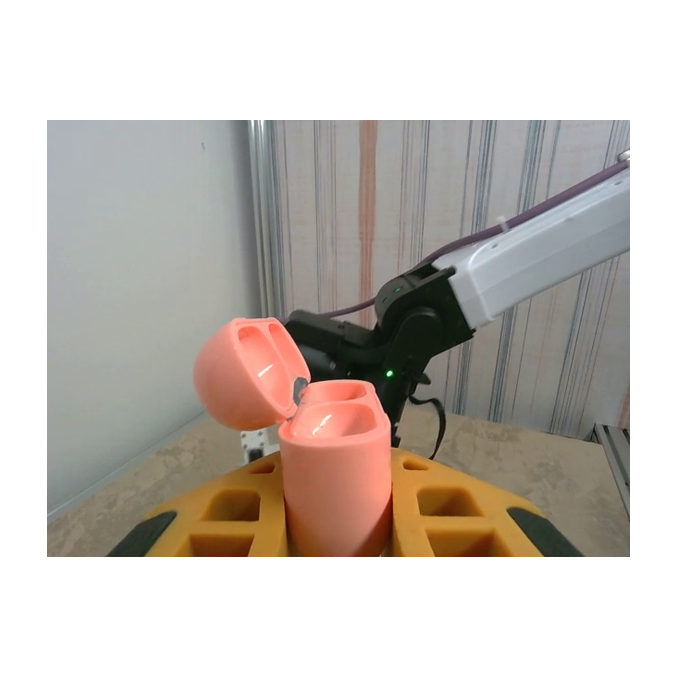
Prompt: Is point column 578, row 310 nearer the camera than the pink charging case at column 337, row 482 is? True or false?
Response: False.

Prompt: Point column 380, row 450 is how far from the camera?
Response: ~0.063 m.

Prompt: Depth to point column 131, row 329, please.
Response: ~0.653 m.

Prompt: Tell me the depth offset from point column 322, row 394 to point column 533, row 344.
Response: ~0.611 m.

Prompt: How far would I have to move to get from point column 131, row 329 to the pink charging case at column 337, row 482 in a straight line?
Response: ~0.705 m.

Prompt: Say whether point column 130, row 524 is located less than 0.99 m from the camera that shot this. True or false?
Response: True.

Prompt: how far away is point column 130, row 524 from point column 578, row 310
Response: ~0.790 m.

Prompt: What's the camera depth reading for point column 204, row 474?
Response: ~0.567 m.

